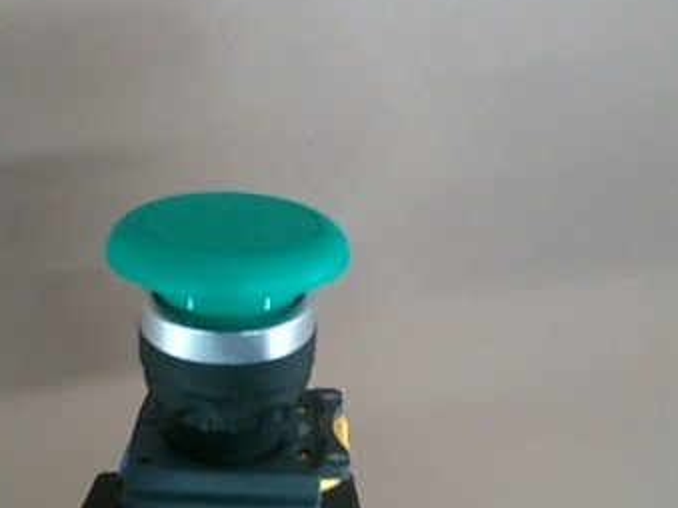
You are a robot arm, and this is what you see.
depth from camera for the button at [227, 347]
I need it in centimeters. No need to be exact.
12 cm from the camera.
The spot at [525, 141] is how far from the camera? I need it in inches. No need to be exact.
11 in from the camera.
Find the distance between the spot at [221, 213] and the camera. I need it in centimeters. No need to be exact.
Depth: 13 cm.
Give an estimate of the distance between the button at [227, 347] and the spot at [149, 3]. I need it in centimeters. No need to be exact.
~15 cm
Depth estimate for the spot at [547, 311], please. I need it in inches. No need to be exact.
Roughly 12 in.
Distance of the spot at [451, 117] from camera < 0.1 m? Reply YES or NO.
NO
